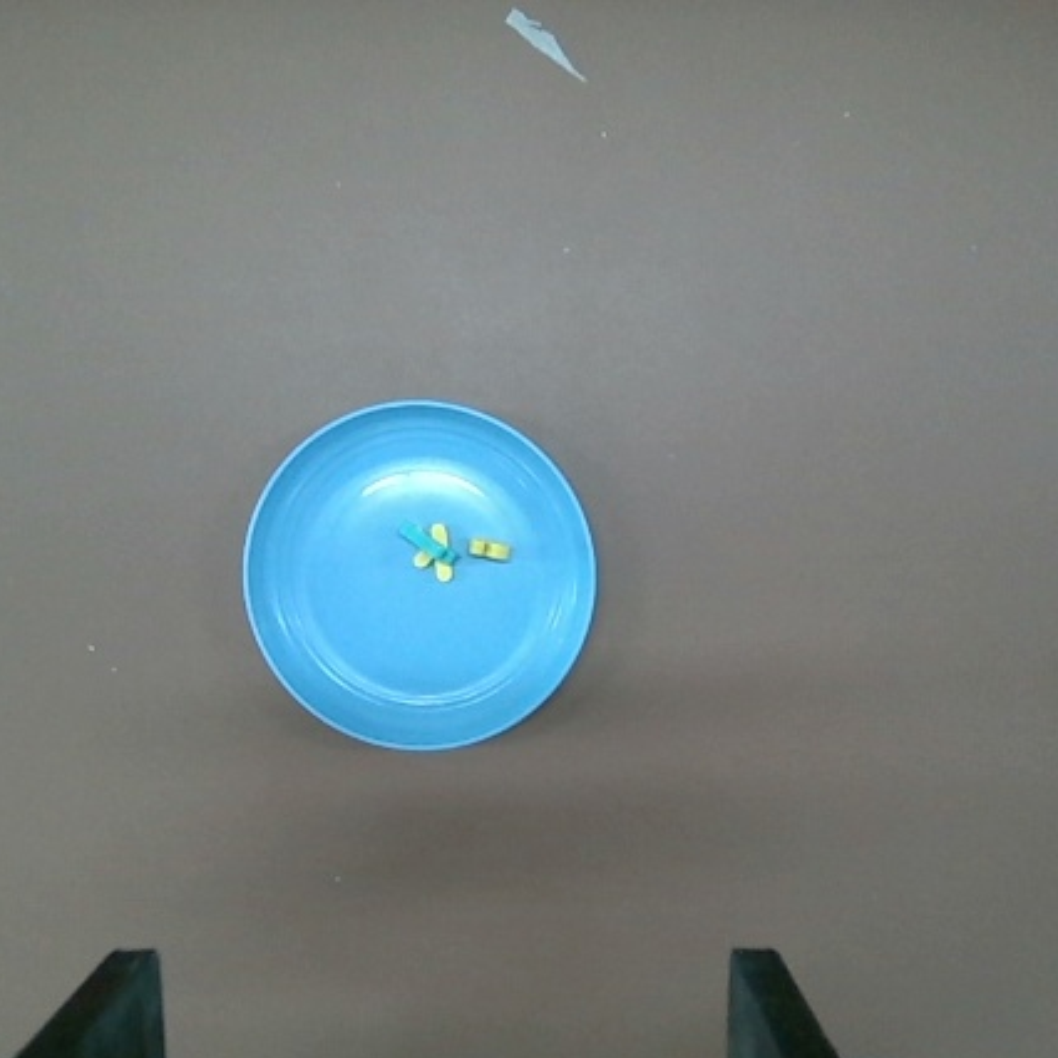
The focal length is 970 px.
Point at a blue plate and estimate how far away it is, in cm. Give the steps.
Position in the image: (406, 659)
Opposite edges: (244, 574), (594, 574)
Size in the image = 594 - 244 = 350 px
Real size ≈ 19.6 cm
Distance = focal length * real size / size in the image = 970 * 19.6 / 350 = 54.3 cm
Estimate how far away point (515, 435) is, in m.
0.528
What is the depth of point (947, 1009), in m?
0.603
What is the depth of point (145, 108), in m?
0.529
